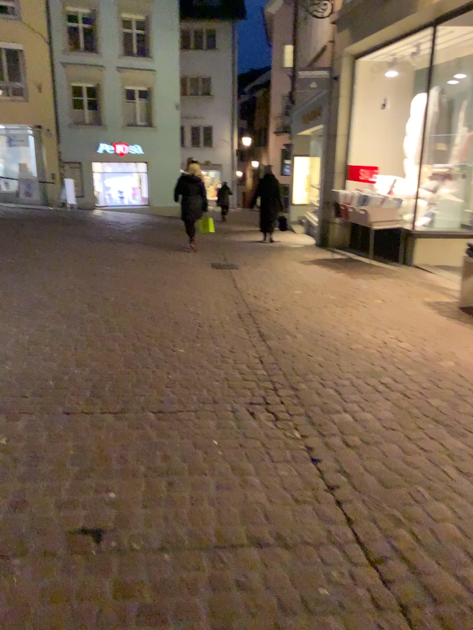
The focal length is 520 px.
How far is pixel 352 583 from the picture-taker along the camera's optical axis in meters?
1.69

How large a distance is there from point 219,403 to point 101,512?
1.08m

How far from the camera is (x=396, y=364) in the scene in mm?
3551

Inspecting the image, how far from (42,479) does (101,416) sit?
59cm

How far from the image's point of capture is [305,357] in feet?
12.1

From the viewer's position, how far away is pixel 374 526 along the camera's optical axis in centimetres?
196

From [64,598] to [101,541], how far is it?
0.26 m

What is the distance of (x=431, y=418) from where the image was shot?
2.80 meters

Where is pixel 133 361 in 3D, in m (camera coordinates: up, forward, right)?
(-0.36, 3.48, -0.68)

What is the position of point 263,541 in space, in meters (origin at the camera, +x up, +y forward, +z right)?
(-0.83, 1.86, 0.10)

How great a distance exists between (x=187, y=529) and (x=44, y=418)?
1.10 meters

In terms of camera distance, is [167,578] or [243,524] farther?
[243,524]

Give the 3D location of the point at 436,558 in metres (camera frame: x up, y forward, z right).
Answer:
(-0.87, 1.80, 0.69)

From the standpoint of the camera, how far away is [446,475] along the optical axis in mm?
2283

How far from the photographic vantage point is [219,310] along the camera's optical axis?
482 centimetres

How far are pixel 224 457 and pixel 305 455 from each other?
0.39 meters

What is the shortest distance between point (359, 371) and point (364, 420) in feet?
2.26

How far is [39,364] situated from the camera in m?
3.31

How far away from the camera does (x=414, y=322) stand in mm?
4453
